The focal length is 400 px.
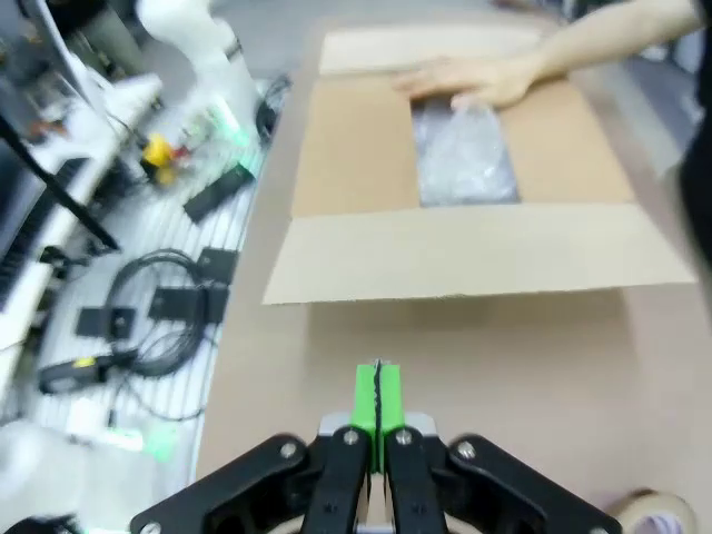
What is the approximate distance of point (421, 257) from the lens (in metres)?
0.304

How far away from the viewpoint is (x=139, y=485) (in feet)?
1.455

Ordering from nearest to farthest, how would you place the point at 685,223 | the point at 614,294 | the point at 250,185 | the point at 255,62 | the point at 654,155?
the point at 614,294
the point at 685,223
the point at 250,185
the point at 654,155
the point at 255,62

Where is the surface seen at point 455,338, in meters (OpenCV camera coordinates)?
(0.103, 0.066, 0.407)

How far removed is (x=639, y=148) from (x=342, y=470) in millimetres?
658

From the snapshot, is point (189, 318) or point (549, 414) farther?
point (189, 318)

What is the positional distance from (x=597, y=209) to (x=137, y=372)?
27.00 inches

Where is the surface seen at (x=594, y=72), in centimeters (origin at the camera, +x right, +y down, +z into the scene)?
(45.8, -39.1, 60.9)

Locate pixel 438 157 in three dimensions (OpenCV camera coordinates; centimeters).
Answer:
(8.4, -12.1, 39.3)

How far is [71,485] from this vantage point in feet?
1.067

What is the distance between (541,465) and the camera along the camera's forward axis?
0.325 metres

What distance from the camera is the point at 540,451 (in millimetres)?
332

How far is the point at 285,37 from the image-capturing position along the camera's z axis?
8.422 ft

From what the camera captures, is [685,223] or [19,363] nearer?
[685,223]

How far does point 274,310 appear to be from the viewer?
455 mm

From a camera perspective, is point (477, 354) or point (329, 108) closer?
point (477, 354)

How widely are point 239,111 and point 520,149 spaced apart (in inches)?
26.00

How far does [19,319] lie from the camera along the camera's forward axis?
617 millimetres

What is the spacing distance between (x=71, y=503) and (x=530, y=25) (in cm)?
115.8

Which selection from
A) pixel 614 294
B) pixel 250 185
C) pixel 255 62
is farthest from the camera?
pixel 255 62

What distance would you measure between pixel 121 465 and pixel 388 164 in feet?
1.659

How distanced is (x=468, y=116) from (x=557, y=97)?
13.6 centimetres

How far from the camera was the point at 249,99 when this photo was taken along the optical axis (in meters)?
0.829
